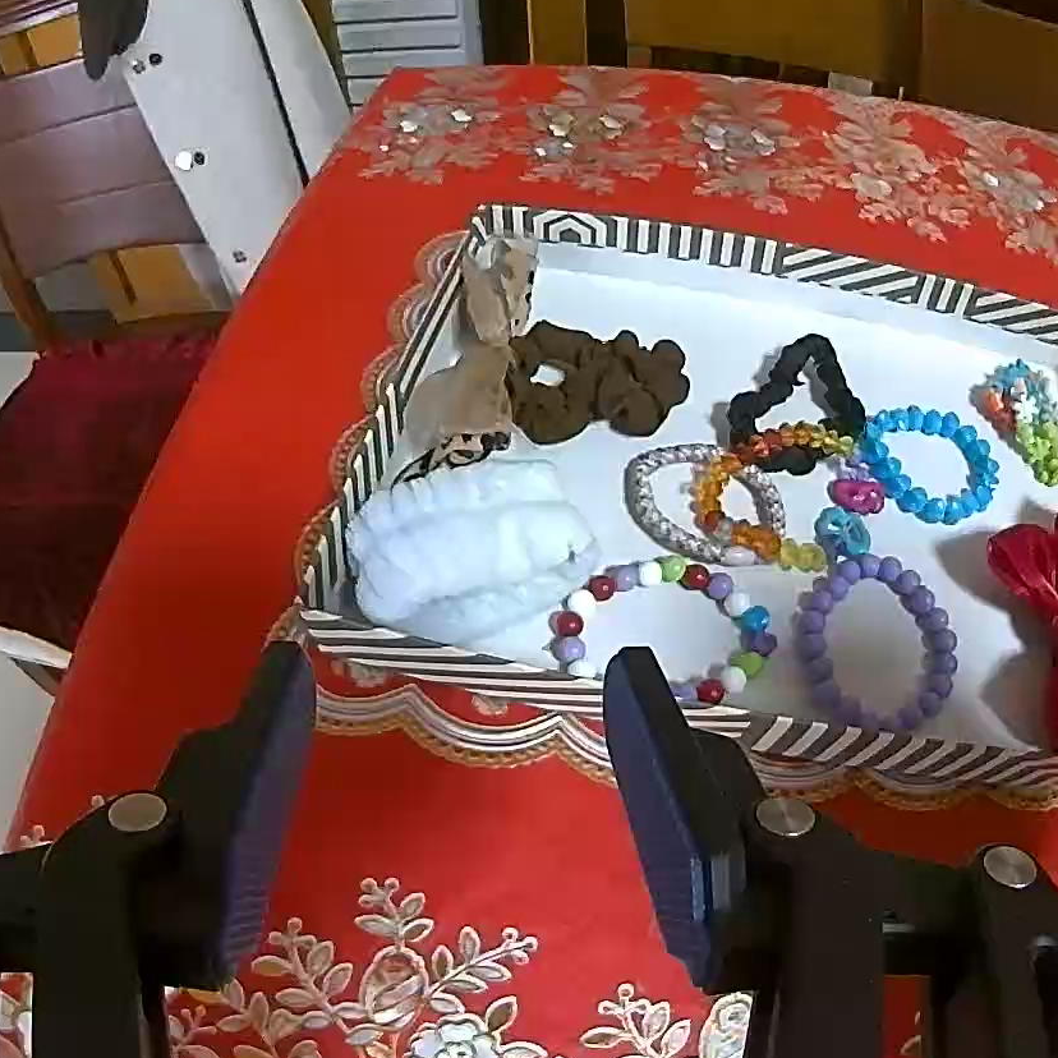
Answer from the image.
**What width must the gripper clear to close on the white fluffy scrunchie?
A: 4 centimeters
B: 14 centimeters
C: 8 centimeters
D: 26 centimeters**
C

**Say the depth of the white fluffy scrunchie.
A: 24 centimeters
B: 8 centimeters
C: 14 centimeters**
A

